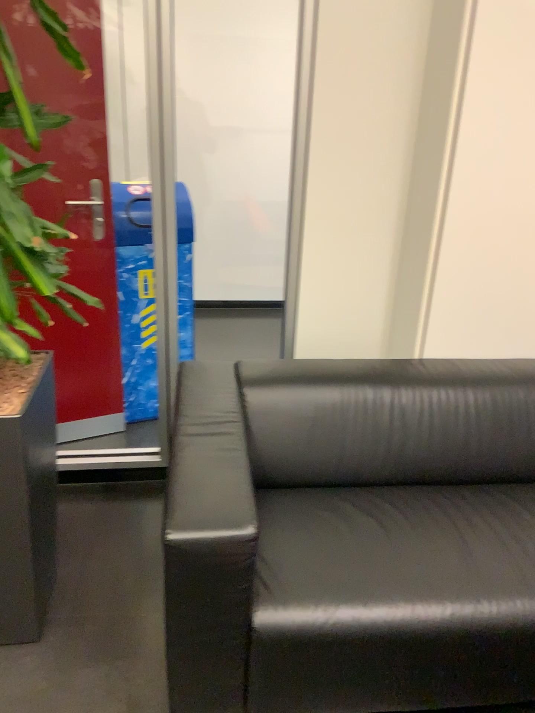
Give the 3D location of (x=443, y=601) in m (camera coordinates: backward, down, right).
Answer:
(-1.31, 0.56, 0.39)

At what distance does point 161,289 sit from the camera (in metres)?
2.09

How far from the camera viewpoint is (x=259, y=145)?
4039 millimetres

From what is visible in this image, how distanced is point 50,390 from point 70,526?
0.82 metres

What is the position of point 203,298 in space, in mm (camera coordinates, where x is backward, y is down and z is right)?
(-4359, -372, -462)

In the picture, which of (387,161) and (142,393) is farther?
(142,393)

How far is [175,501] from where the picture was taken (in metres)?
1.26

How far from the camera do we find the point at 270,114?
397 centimetres

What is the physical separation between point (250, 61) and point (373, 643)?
357cm

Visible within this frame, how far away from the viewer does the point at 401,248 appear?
2053mm

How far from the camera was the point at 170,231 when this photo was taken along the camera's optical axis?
6.64ft

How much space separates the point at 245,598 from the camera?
124cm

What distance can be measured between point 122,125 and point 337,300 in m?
2.37

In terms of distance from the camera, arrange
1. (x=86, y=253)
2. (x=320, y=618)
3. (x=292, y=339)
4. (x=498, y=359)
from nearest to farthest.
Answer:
(x=320, y=618)
(x=498, y=359)
(x=292, y=339)
(x=86, y=253)

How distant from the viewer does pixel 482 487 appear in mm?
1761

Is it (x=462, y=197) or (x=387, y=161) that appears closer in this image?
(x=462, y=197)

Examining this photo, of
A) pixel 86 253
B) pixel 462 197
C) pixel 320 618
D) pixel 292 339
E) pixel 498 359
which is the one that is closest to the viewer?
pixel 320 618

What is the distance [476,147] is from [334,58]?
20.6 inches

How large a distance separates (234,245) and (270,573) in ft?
10.4

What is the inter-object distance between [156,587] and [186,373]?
689 millimetres

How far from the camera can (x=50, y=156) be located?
223 cm

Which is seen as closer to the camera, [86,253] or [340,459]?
[340,459]

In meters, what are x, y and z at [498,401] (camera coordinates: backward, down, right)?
(-1.82, 0.16, 0.71)
